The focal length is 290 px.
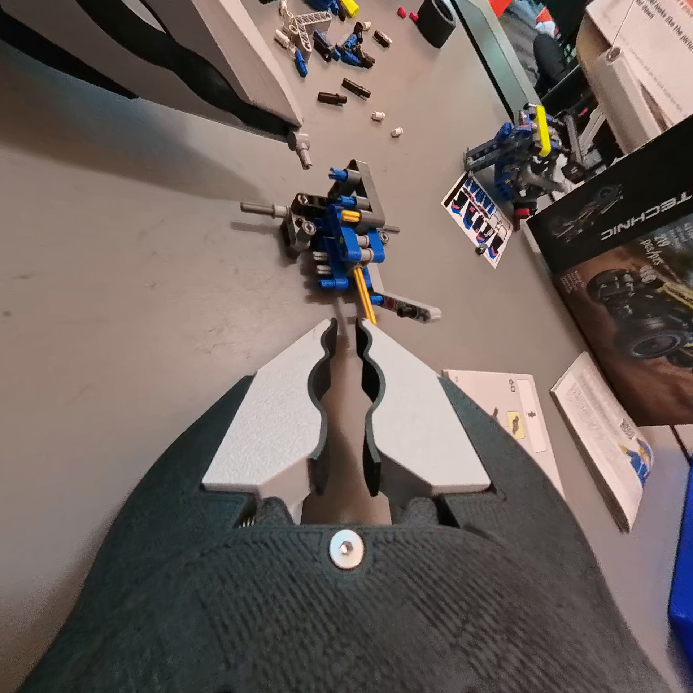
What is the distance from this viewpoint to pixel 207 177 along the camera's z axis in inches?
5.88

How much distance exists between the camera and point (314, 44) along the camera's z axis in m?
0.226

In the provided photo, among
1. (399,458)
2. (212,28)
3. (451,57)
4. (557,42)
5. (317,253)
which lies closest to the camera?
(399,458)

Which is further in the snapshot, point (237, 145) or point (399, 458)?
point (237, 145)

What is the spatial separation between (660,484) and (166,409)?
47.9 centimetres

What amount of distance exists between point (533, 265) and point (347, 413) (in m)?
0.284

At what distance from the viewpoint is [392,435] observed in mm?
74

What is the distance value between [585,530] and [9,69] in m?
0.426

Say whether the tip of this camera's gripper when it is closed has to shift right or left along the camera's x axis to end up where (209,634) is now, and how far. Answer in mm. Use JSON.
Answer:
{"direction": "left", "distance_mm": 19}

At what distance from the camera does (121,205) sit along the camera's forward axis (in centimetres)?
12.5

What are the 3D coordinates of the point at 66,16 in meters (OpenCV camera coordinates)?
(-0.097, -0.114, 0.101)

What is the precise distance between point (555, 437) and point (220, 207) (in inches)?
11.64

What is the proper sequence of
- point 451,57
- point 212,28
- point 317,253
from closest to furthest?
point 212,28 → point 317,253 → point 451,57

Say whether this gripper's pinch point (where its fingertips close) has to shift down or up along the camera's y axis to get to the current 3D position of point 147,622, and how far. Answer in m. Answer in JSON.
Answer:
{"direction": "down", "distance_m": 0.054}

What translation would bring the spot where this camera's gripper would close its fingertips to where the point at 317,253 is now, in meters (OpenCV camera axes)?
(-0.015, -0.034, 0.000)

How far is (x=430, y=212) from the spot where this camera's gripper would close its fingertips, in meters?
0.152

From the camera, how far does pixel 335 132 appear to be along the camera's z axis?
0.689ft

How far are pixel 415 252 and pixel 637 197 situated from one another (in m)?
0.216

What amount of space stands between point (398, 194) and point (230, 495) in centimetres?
23.3

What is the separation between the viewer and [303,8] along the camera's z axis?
23.2 centimetres

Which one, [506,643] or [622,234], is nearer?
[506,643]

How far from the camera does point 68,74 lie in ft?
0.423

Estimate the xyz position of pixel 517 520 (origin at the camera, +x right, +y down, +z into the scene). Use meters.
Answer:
(0.034, 0.034, 0.058)

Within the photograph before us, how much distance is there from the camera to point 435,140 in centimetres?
28.1

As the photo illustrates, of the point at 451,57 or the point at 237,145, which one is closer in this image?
the point at 237,145

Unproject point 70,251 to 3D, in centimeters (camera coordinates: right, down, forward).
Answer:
(-10.6, -3.6, 11.2)

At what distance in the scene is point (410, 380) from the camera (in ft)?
0.304
